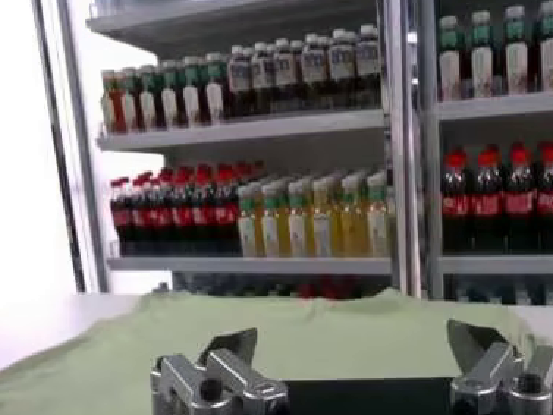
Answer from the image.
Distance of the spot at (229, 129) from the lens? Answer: 86.5 centimetres
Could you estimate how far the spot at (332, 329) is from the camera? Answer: 48.1 centimetres
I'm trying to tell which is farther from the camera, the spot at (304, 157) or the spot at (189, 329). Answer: the spot at (304, 157)
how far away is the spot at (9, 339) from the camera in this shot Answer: 56.4 centimetres
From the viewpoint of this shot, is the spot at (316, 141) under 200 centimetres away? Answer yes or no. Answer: yes
